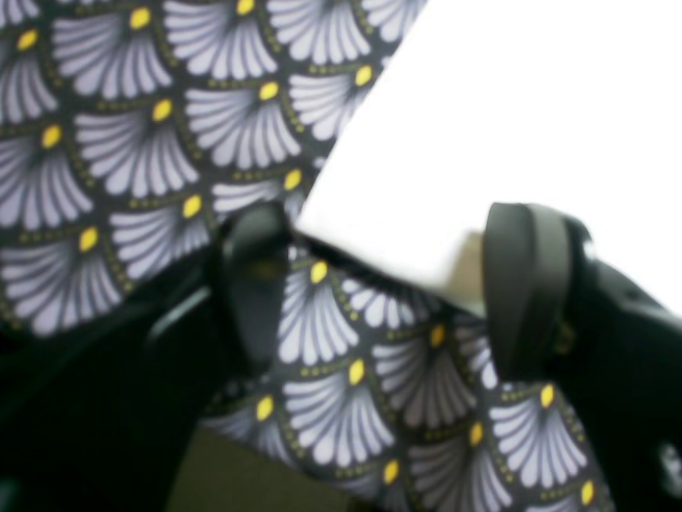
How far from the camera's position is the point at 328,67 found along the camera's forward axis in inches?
4.97

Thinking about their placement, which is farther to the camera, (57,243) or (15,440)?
(57,243)

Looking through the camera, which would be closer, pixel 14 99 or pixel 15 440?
pixel 15 440

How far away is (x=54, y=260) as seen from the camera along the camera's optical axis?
0.383 ft

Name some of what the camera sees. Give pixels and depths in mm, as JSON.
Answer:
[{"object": "T-shirt", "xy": [624, 143], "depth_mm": 128}]

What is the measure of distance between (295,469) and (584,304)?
87mm

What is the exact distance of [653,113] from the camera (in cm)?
13.0

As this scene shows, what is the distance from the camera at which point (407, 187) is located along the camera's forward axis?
0.12 m

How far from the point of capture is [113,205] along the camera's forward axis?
4.68 inches

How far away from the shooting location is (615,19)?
132 mm

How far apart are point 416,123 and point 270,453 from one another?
0.336 ft

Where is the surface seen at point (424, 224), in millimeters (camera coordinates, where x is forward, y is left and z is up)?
(121, -25, 9)

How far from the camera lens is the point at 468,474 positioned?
11.8 centimetres

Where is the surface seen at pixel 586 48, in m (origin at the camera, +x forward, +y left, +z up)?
(0.131, -0.081, 0.068)

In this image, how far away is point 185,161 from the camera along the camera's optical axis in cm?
12.1

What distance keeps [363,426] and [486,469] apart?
3.8 cm

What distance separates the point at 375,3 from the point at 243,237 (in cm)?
8.9
